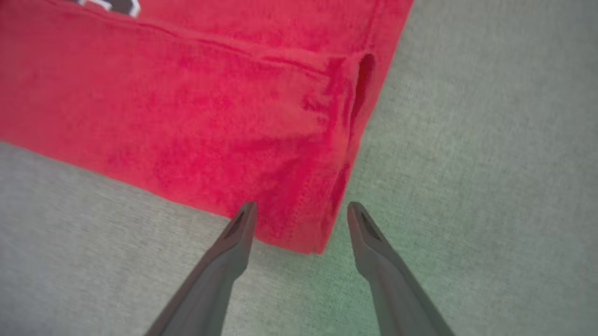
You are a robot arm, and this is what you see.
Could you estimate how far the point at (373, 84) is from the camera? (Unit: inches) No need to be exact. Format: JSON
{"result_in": 5}
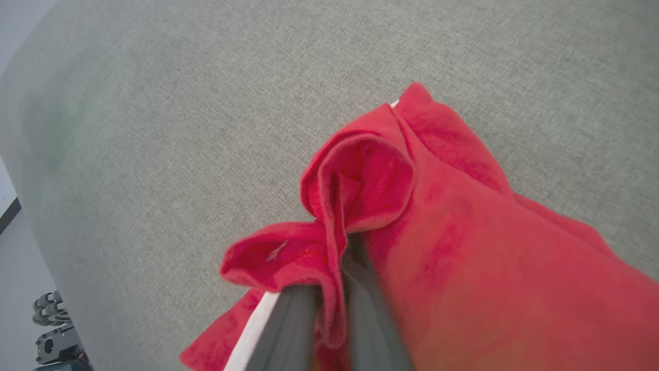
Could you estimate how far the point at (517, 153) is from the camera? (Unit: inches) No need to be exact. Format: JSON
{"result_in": 5}
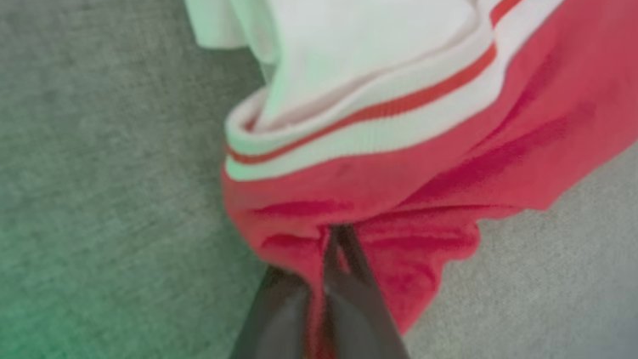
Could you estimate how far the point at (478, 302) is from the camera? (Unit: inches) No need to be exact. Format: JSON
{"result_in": 5}
